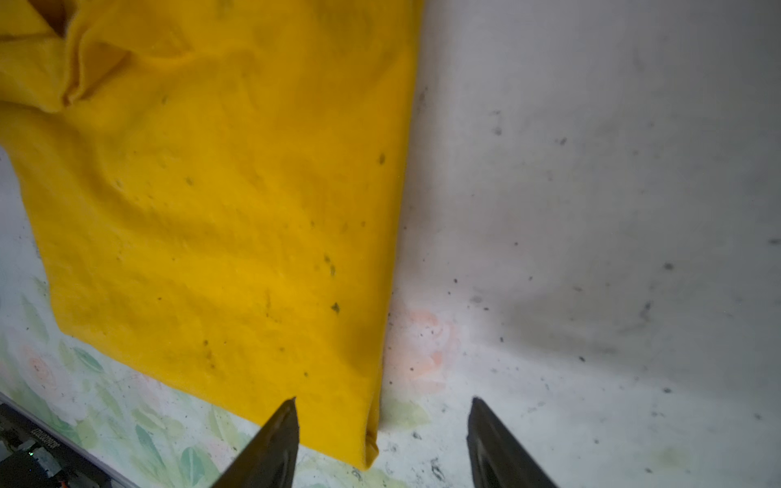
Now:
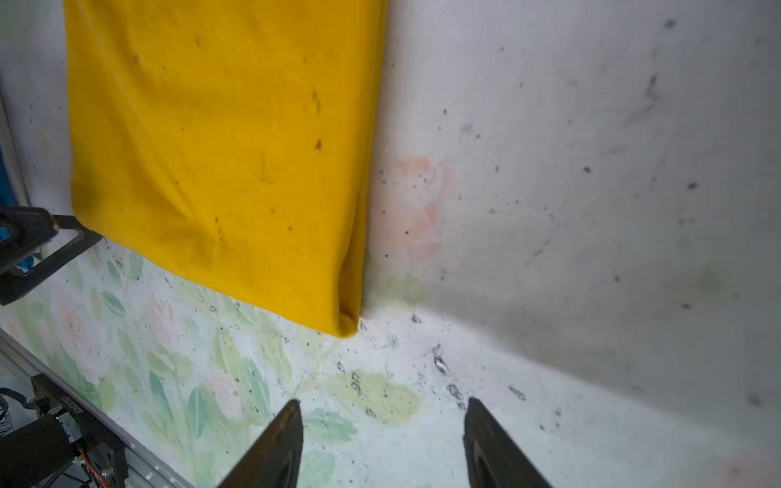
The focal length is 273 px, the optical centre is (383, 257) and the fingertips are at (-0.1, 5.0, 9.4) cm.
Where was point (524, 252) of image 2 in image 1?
[520, 407]
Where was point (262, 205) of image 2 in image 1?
[268, 340]
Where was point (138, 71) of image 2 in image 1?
[120, 197]
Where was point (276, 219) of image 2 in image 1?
[287, 359]
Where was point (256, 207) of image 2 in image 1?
[260, 339]
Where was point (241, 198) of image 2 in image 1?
[242, 326]
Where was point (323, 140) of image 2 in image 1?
[340, 305]
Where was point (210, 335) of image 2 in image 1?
[204, 408]
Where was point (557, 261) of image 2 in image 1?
[547, 420]
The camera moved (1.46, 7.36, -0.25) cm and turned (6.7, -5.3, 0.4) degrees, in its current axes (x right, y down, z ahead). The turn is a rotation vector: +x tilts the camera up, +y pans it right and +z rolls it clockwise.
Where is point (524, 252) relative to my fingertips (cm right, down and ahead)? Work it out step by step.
Same point in image 1: (520, 407)
Lens distortion: small
With the camera's turn undone = (520, 407) rotated by (-6.7, 5.3, -0.4) degrees = (567, 461)
Shift in y = 461 − 252 = 209 px
Pixels from centre = 461 − 257 = 204 px
Depth = (focal length × move down − pixels from centre × move ahead) / shift = (273 × 7.36 − 204 × (-0.25)) / 209 = (2009.28 − (-51)) / 209 = 2060.28 / 209 = 9.9 cm
Right of the camera = (x − centre x) × depth / focal length = (524 − 383) × 9.9 / 273 = 5.1 cm
Down from the camera = (y − centre y) × depth / focal length = (252 − 257) × 9.9 / 273 = -0.2 cm
Offset = (right, down, depth) − fingertips = (5.1, -0.2, 9.9) − (-0.1, 5.0, 9.4) = (5.2, -5.2, 0.5) cm
Between the fingers? no
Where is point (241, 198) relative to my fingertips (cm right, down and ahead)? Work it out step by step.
Same point in image 1: (242, 326)
Lens distortion: small
With the camera's turn undone = (242, 326) rotated by (-6.7, 5.3, -0.4) degrees = (269, 358)
Shift in y = 358 − 198 = 160 px
Pixels from centre = 358 − 257 = 101 px
Depth = (focal length × move down − pixels from centre × move ahead) / shift = (273 × 7.36 − 101 × (-0.25)) / 160 = (2009.28 − (-25.25)) / 160 = 2034.53 / 160 = 12.7 cm
Right of the camera ≈ -6.5 cm
Down from the camera ≈ -2.6 cm
Offset = (right, down, depth) − fingertips = (-6.5, -2.6, 12.7) − (-0.1, 5.0, 9.4) = (-6.4, -7.6, 3.3) cm
Between the fingers? no
